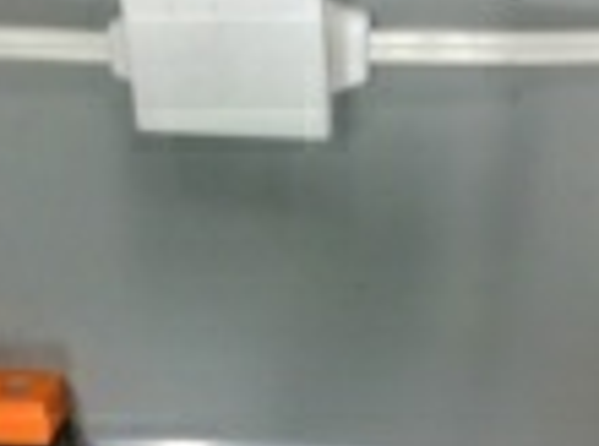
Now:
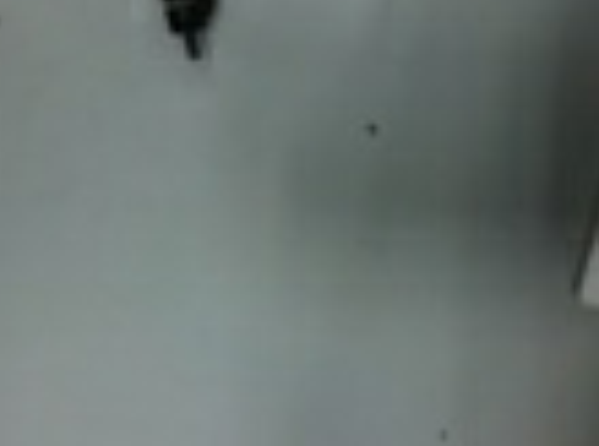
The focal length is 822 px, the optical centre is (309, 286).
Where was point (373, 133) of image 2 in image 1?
out of view
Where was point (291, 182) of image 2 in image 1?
out of view
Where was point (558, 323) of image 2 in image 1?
out of view
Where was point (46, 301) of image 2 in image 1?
out of view
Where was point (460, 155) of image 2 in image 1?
out of view
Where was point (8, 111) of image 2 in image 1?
out of view
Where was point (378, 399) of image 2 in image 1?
out of view
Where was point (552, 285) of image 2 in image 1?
out of view
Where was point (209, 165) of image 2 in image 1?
out of view
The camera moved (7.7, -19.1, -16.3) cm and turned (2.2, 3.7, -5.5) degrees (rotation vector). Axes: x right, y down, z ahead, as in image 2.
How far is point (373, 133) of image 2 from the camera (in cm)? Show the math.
Same point in image 1: out of view, so can't triangulate
Depth: about 27.9 cm
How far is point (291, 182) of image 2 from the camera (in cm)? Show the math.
Same point in image 1: out of view, so can't triangulate
Depth: about 28.6 cm
